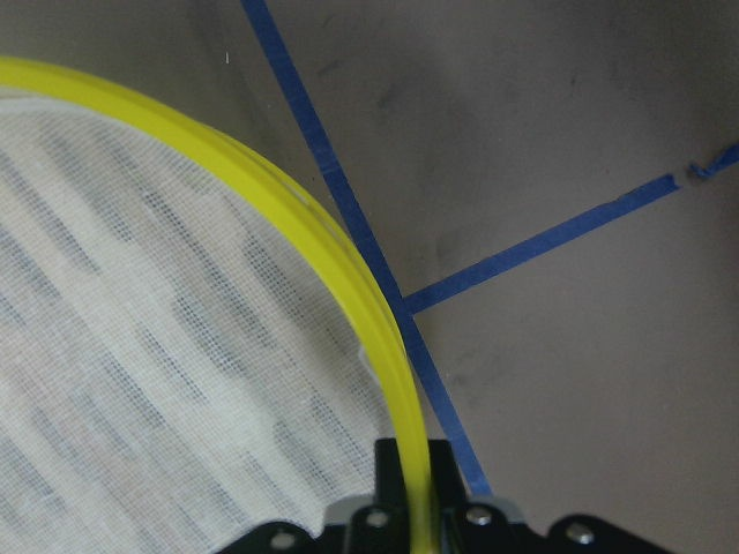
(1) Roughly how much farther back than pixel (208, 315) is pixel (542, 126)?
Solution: 10.4 centimeters
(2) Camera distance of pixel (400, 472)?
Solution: 13.6 centimeters
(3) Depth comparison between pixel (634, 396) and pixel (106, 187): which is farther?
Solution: pixel (634, 396)
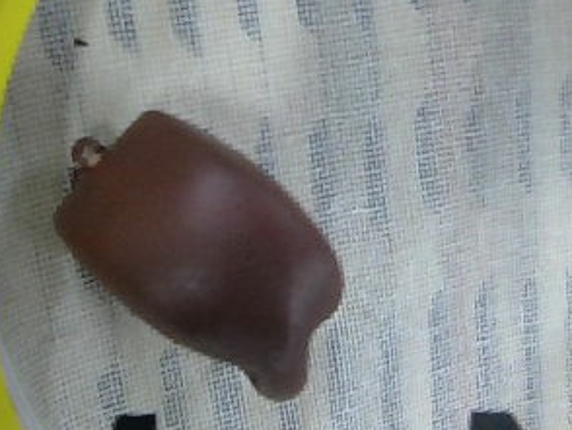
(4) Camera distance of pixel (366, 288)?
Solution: 22.6 centimeters
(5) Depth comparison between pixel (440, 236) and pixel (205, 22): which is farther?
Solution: pixel (440, 236)
